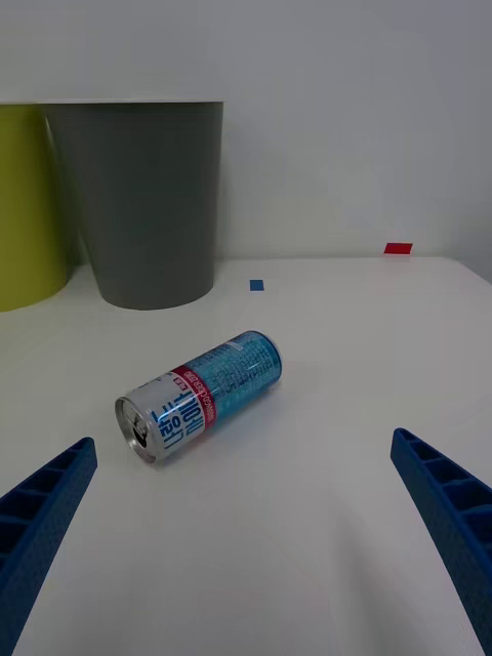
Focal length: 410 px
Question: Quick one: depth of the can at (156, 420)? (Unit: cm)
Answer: about 26.6 cm

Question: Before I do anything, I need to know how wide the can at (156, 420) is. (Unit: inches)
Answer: about 2.0 in

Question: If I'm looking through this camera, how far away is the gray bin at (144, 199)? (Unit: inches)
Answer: about 16.8 in

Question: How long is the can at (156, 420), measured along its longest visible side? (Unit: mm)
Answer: about 139 mm

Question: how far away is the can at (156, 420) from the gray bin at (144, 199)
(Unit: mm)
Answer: about 259 mm

